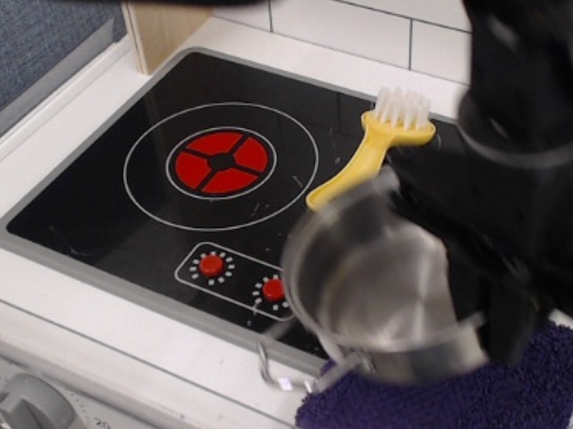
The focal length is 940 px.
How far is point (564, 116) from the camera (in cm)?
25.8
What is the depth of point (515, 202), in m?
0.28
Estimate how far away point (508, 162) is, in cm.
26.2
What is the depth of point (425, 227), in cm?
33.8
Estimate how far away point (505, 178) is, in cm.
27.9
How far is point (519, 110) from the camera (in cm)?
25.5
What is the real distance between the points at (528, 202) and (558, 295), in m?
0.04
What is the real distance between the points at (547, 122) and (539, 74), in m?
0.02
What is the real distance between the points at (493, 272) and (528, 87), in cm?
9.4
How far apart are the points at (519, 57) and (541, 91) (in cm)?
1.0
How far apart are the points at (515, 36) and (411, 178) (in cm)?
8.8
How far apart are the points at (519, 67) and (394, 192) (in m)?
0.10
